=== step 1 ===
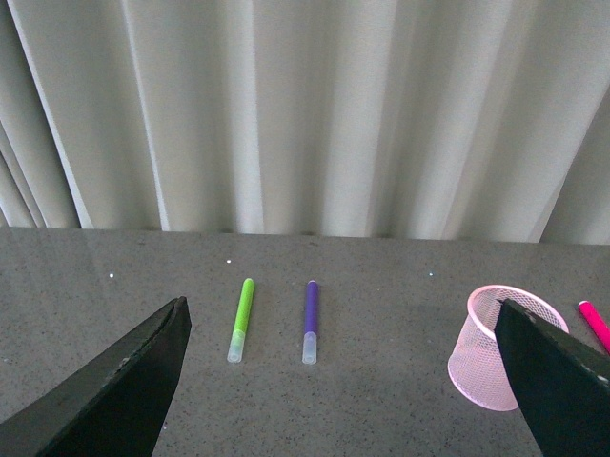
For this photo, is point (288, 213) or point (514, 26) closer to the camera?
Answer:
point (514, 26)
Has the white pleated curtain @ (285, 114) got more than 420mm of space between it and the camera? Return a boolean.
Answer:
true
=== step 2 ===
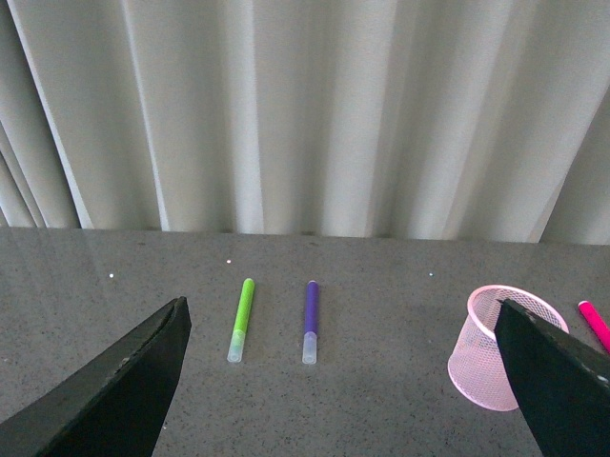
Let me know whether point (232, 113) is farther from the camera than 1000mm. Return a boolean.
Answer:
false
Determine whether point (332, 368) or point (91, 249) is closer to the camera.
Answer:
point (332, 368)
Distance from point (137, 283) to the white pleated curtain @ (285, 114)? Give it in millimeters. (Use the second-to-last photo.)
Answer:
roughly 319mm
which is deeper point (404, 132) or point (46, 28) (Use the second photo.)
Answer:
point (404, 132)
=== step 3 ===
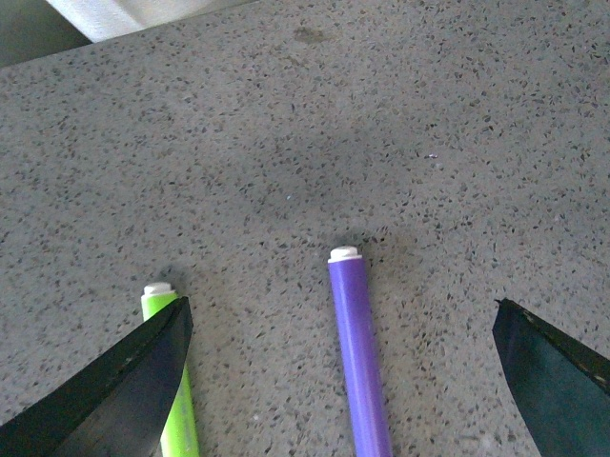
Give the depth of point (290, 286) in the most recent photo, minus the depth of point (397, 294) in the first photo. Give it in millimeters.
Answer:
-365mm
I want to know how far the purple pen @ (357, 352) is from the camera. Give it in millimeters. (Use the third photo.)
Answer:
roughly 156mm
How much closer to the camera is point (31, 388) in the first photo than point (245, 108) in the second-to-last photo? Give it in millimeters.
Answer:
155mm
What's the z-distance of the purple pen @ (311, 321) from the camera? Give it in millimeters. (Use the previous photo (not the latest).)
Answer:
roughly 472mm
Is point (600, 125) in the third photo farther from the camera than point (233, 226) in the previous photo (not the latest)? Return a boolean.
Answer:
false
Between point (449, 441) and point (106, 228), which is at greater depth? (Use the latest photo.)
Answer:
point (106, 228)
